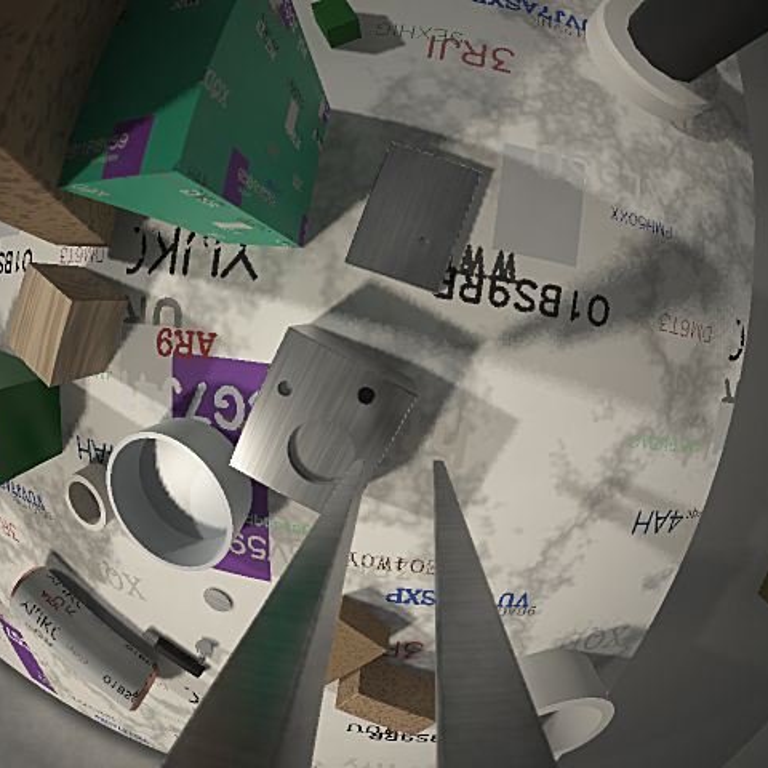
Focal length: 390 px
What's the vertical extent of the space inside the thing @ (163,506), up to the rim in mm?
26

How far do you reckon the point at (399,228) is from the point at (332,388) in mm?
75

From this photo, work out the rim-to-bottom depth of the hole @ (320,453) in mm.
3

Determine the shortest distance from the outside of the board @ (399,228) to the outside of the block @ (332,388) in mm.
32

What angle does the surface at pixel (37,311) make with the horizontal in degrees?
0

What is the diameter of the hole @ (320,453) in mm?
28

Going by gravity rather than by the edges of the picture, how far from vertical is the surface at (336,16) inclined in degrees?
89

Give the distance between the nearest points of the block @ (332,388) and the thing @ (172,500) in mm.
11

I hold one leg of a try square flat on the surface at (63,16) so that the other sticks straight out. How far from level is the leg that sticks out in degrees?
35

